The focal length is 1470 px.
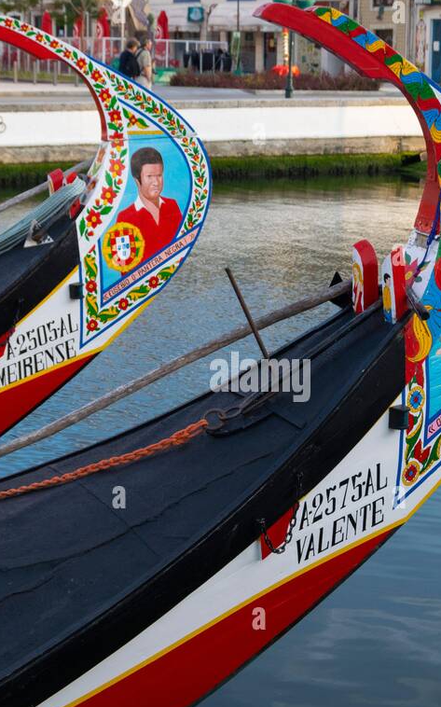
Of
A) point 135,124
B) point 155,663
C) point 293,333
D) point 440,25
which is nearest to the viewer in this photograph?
point 155,663

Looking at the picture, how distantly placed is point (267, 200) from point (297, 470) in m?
18.7

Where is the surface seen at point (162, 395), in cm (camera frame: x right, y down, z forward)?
(-44, 31, 1111)

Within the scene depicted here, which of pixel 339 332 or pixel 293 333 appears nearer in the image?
pixel 339 332

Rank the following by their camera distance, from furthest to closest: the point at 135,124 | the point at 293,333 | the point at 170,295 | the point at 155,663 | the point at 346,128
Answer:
the point at 346,128
the point at 170,295
the point at 293,333
the point at 135,124
the point at 155,663

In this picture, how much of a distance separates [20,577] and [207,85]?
32.2 metres

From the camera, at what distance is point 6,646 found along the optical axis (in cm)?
498

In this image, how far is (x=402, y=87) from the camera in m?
5.24

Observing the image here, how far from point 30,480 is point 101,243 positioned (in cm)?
336

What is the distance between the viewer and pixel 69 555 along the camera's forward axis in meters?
5.49

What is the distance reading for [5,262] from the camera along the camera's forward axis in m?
9.49

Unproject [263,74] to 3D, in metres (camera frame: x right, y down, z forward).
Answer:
(1.10, -7.11, 37.79)

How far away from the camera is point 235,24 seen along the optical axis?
53.7 metres

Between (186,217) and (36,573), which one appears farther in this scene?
(186,217)

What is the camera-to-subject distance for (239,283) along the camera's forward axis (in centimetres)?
1552

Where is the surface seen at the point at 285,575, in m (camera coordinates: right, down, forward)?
(0.24, 0.82, 5.38)

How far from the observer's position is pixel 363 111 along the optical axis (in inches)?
1083

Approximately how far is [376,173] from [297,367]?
22.0 m

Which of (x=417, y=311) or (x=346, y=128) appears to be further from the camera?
(x=346, y=128)

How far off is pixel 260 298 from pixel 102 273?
5.52 m

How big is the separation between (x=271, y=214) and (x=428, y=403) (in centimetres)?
1639

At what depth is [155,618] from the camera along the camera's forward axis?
4.98 metres

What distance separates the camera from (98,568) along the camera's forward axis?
17.6 feet
